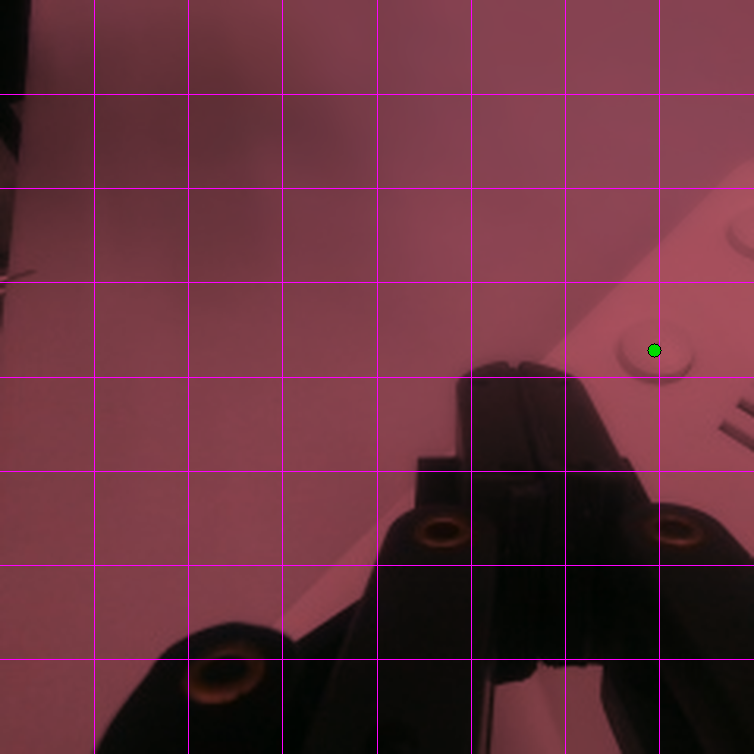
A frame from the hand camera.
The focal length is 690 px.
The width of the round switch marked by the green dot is 1.4 cm.
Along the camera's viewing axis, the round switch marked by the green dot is 13.8 cm out.
